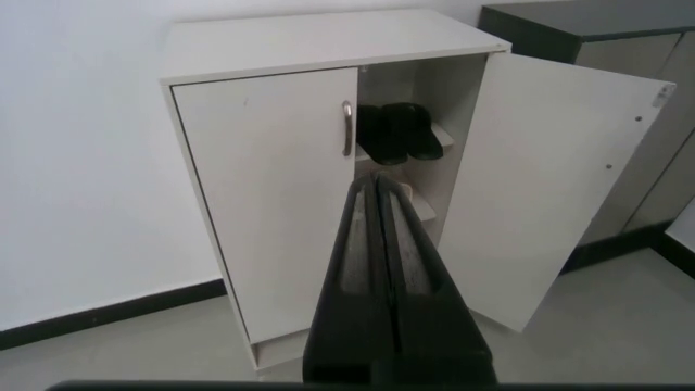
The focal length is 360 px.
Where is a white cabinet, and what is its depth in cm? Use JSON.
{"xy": [315, 43], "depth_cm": 47.3}
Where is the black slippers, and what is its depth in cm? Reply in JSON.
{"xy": [400, 130], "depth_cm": 66.5}
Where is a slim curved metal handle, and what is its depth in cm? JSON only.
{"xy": [348, 128], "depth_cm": 48.2}
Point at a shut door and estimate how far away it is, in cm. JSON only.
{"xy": [266, 196], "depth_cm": 51.2}
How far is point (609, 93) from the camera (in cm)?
45.6
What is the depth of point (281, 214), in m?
0.545
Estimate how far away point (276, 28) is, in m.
0.533
